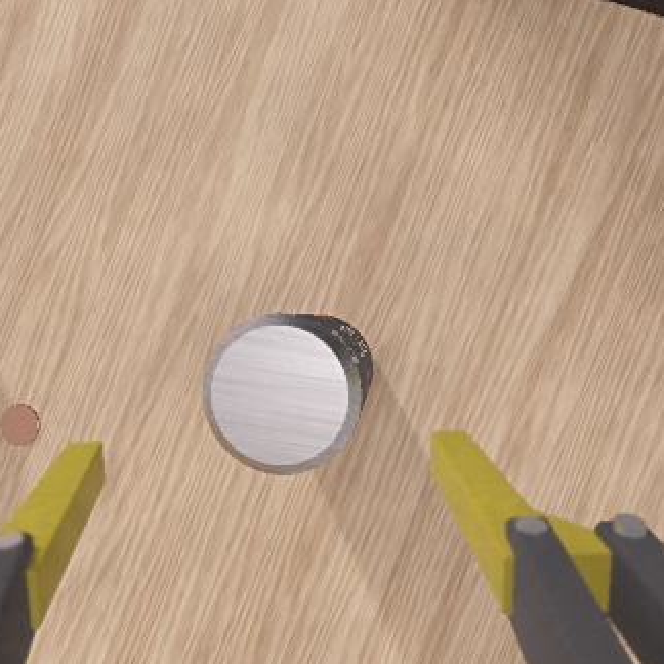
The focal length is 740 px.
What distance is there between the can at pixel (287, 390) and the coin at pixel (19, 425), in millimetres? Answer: 213 mm
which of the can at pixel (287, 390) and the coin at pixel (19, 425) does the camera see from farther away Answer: the coin
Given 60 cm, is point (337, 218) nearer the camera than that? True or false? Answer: true
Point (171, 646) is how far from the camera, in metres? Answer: 0.383 m
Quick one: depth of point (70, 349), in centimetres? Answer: 38.4 cm
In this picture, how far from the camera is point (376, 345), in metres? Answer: 0.371 m
